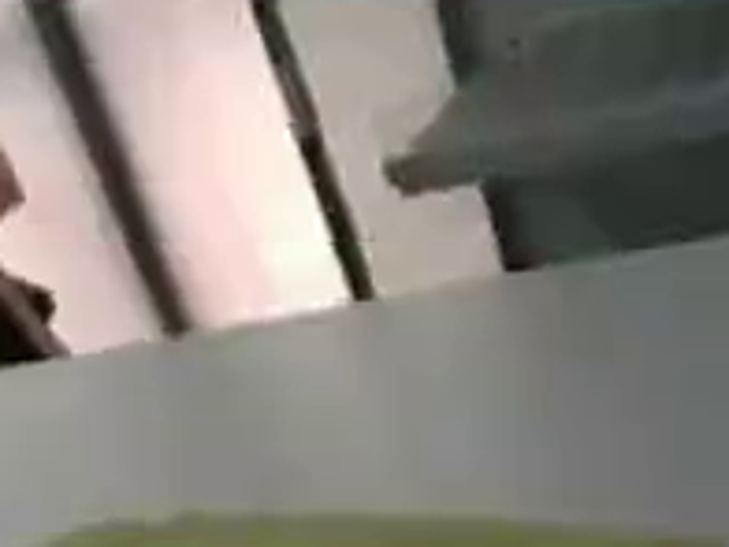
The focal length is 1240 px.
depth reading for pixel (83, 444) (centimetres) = 57.5
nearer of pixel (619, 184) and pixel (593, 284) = pixel (593, 284)
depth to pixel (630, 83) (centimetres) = 117.3
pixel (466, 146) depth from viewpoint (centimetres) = 116.3
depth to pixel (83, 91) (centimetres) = 200.1
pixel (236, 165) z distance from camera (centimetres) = 196.4
